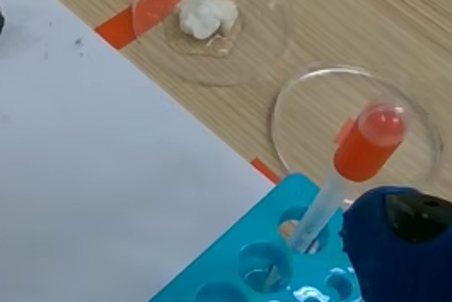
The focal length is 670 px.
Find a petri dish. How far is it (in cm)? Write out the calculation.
Pixel: (234, 58)
Edge pixels: (133, 25), (287, 25)
Apparent size = 287 - 133 = 154 px
Physical size ≈ 9.0 cm
Depth = focal length * physical size / apparent size = 670 * 9.0 / 154 = 39.2 cm
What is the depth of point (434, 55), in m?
0.39
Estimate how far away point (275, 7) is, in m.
0.40
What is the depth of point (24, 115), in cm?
33.8
